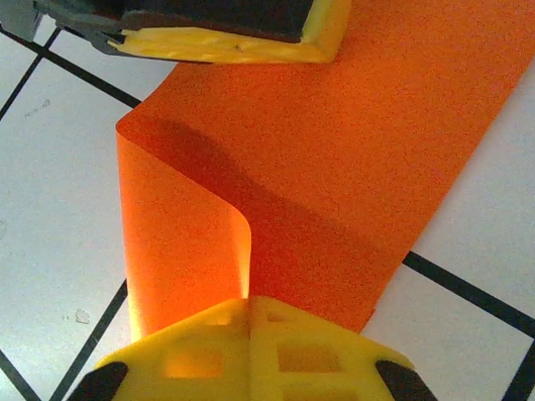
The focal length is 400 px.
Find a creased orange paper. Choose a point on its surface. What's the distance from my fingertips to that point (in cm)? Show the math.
Where the fingertips would meet: pixel (247, 320), depth: about 9.3 cm
Creased orange paper: pixel (336, 158), depth: about 11.6 cm
Ahead = object depth - fingertip depth = 11.6 - 9.3 = 2.3 cm
Right of the fingertips: about 2.6 cm
Down from the fingertips: about -3.9 cm
Straight-line distance = sqrt(ahead^2 + right^2 + down^2) = sqrt(2.3^2 + 2.6^2 + (-3.9)^2) = 5.2 cm
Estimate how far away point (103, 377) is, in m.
0.060
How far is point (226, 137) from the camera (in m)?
0.130
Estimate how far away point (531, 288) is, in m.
0.092
